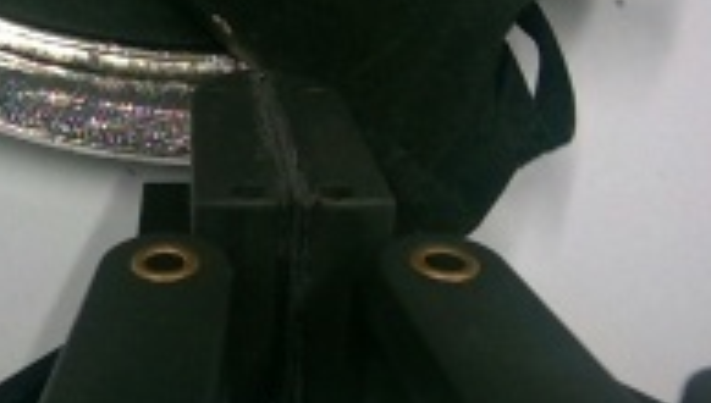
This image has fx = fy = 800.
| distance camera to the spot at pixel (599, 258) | 12 centimetres. |
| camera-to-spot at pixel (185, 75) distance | 10 centimetres. |
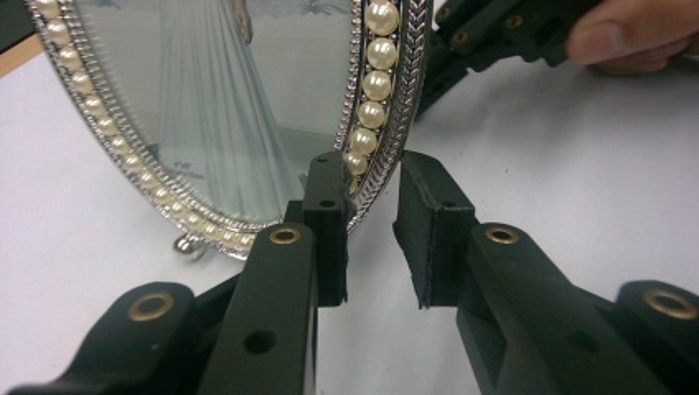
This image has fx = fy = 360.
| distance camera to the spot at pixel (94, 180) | 20 centimetres. |
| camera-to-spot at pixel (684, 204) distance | 15 centimetres. |
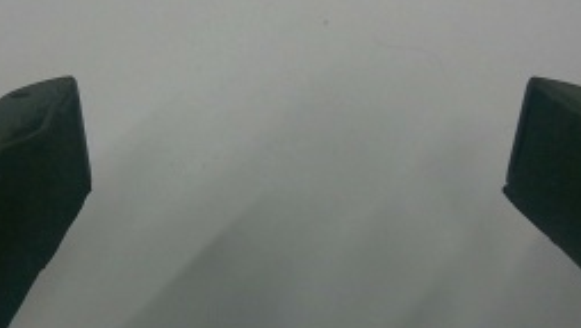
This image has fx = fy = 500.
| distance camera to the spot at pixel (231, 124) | 14 centimetres. |
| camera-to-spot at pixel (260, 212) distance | 13 centimetres. |
